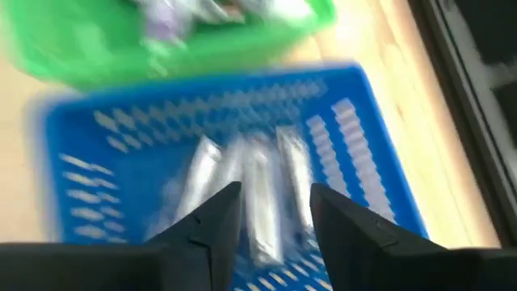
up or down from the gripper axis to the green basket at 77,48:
up
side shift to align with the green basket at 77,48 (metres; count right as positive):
-0.11
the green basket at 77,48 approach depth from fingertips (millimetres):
63
